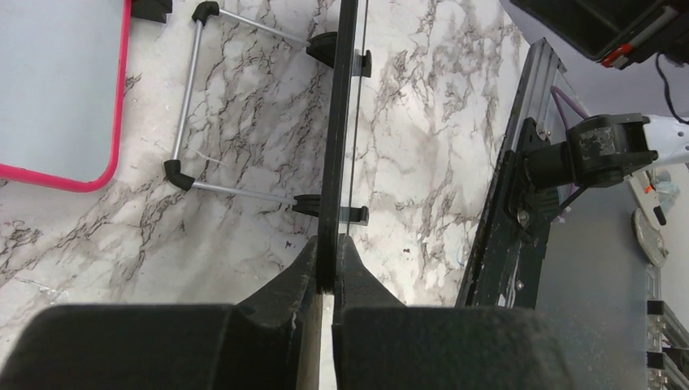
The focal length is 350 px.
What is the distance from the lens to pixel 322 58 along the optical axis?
0.348 metres

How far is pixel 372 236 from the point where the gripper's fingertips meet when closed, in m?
0.203

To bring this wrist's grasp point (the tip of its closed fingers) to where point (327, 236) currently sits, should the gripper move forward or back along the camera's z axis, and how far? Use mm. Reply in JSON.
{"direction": "back", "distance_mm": 49}

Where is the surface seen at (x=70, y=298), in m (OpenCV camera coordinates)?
(-0.166, 0.060, 0.208)

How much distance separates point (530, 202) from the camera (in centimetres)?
51.5

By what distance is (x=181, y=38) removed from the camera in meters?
0.277

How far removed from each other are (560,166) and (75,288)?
21.36 inches

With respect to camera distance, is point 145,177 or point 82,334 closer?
point 82,334

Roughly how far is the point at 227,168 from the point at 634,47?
0.314 metres

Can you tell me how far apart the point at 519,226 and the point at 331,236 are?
18.30 inches

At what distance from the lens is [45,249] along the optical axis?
0.674ft

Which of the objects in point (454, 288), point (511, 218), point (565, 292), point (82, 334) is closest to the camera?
point (82, 334)

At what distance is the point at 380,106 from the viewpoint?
391 millimetres

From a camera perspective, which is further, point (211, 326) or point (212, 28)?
point (212, 28)

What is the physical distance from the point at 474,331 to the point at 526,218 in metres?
0.530

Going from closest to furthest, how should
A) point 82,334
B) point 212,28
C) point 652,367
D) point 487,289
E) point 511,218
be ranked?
point 82,334 → point 212,28 → point 487,289 → point 511,218 → point 652,367

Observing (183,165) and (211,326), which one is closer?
(211,326)

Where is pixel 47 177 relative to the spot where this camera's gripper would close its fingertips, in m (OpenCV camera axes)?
(-0.142, -0.029, 0.024)

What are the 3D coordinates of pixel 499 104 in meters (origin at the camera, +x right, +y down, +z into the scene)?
(0.235, -0.146, 0.543)

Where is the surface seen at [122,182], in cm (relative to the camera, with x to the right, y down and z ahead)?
(-15.2, -1.1, 23.5)

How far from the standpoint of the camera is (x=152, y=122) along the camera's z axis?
0.831 feet

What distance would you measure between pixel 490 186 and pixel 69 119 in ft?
1.496

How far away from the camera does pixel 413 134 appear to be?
1.351 feet

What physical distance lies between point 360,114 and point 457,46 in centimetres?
23.6

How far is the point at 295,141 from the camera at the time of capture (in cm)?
31.9

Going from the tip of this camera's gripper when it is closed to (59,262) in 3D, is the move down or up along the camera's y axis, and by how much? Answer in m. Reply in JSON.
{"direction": "down", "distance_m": 0.020}

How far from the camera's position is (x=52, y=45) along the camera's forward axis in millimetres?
180
